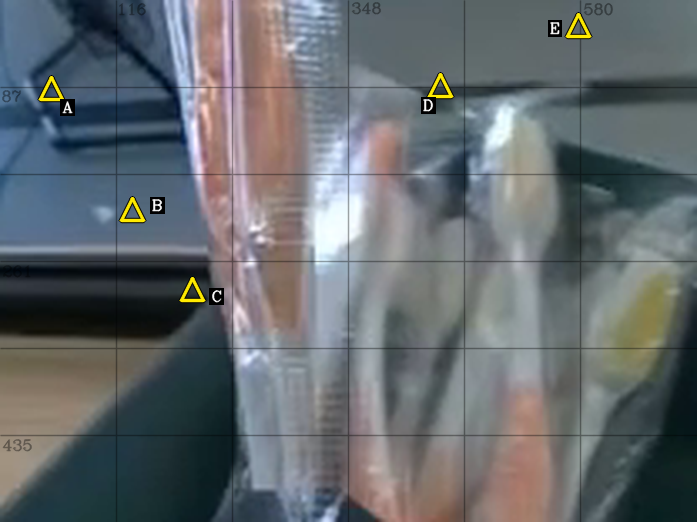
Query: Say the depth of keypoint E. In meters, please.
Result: 2.02 m
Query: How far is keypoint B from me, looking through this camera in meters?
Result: 1.79 m
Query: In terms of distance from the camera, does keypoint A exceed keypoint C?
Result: yes
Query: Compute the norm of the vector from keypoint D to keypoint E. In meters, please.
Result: 0.28 m
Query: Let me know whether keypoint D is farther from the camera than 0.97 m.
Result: yes
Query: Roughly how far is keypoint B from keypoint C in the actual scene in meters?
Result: 1.49 m
